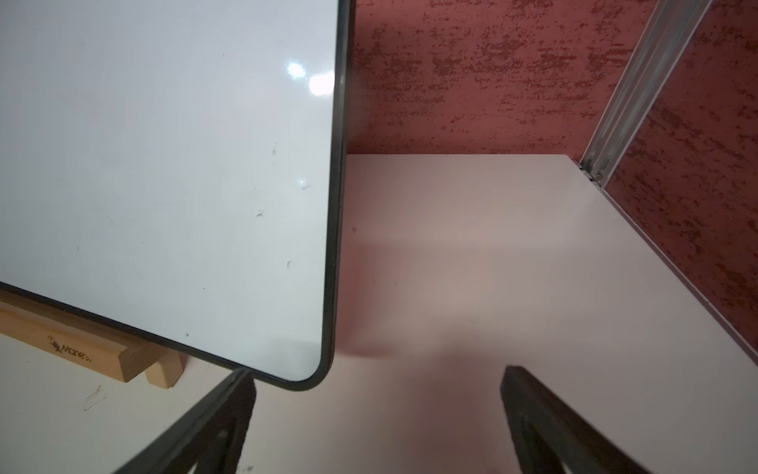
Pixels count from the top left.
Between the white board @ (164, 164) and the small wooden stand @ (82, 348), the end effector is closest to the white board.
